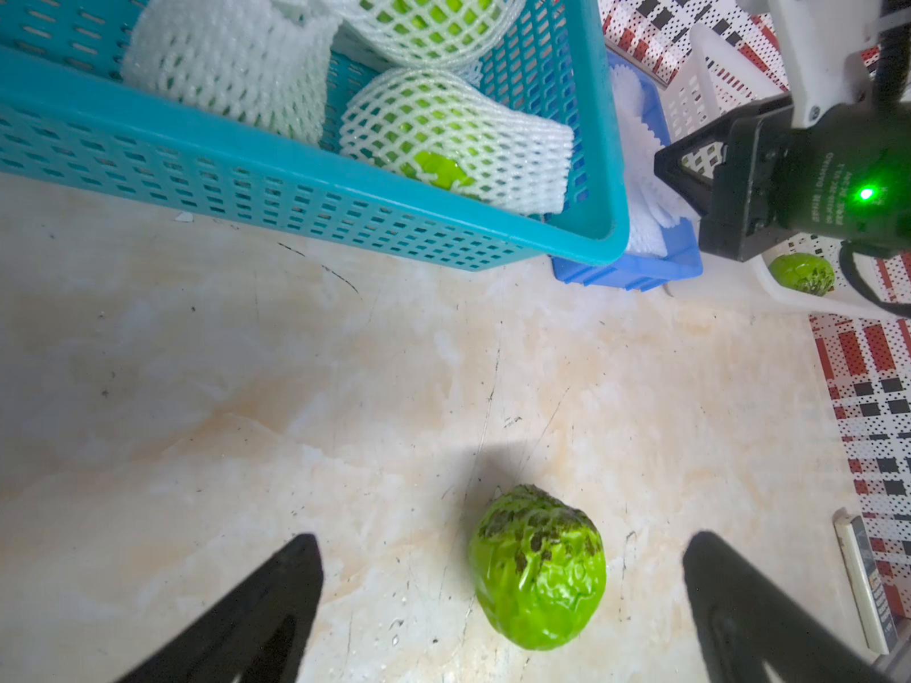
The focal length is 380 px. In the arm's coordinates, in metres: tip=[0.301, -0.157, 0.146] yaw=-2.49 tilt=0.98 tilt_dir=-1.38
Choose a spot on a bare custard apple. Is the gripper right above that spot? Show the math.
Bare custard apple: pixel (537, 566)
Going straight down, the gripper lands at: (361, 525)
Error right in the picture ≈ 0.068 m
Error up in the picture ≈ -0.017 m
Picture right, in the arm's axes = (cos(yaw), sin(yaw)) = (cos(-2.49), sin(-2.49)) = (-0.795, -0.606)
Picture up, in the arm's axes = (-sin(yaw), cos(yaw)) = (0.606, -0.795)
Move = error right × picture right + error up × picture up = 0.068 × (-0.795, -0.606) + (-0.017) × (0.606, -0.795) = (-0.064, -0.028) m
Target = tip + move = (0.301, -0.157) + (-0.064, -0.028) = (0.237, -0.185) m
Distance to move = √((-0.064)² + (-0.028)²) = 0.070 m
Lined up (within 0.02 m)? 0.070 ≥ 0.02, so no
